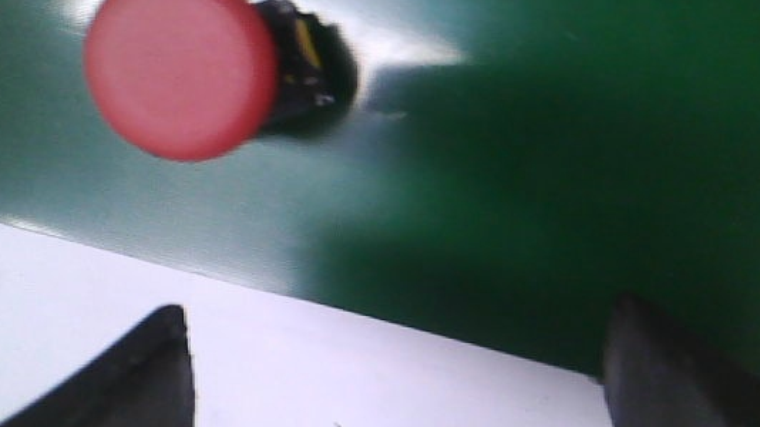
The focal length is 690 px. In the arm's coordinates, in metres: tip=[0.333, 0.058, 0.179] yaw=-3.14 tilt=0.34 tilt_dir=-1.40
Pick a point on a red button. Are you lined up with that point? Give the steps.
Red button: at (180, 54)
Going straight down, the gripper lands at: (423, 262)
Error right in the picture ≈ -0.041 m
Error up in the picture ≈ 0.052 m
Picture right, in the arm's axes = (cos(yaw), sin(yaw)) = (cos(-3.14), sin(-3.14)) = (-1.000, -0.002)
Picture up, in the arm's axes = (-sin(yaw), cos(yaw)) = (0.002, -1.000)
Move = error right * picture right + error up * picture up = -0.041 * (-1.000, -0.002) + 0.052 * (0.002, -1.000) = (0.041, -0.052) m
New position = tip + move = (0.333, 0.058) + (0.041, -0.052) = (0.374, 0.006) m
Length of the move = sqrt(0.041^2 + (-0.052)^2) = 0.066 m
Lined up (within 0.02 m)? 0.066 >= 0.02, so no
